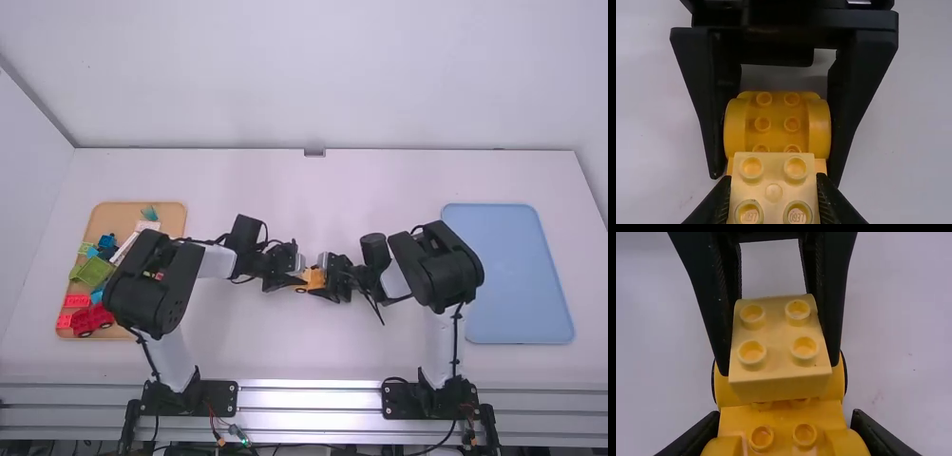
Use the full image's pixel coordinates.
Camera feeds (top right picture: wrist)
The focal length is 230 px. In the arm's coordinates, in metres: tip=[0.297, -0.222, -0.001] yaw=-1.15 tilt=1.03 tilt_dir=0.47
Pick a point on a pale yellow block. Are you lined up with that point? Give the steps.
Pale yellow block: pixel (774, 193)
Going straight down, the gripper lands at: (776, 187)
Error right in the picture ≈ 0.000 m
Error up in the picture ≈ -0.004 m
Picture right, in the arm's axes = (cos(yaw), sin(yaw)) = (cos(-1.15), sin(-1.15)) = (0.408, -0.913)
Picture up, in the arm's axes = (-sin(yaw), cos(yaw)) = (0.913, 0.408)
Move = error right · picture right + error up · picture up = 0.000 · (0.408, -0.913) + (-0.004) · (0.913, 0.408) = (-0.004, -0.002) m
New position = tip + move = (0.297, -0.222) + (-0.004, -0.002) = (0.293, -0.224) m
Distance to move = √((-0.004)² + (-0.002)²) = 0.004 m
Lined up (within 0.02 m)? 0.004 < 0.02, so yes
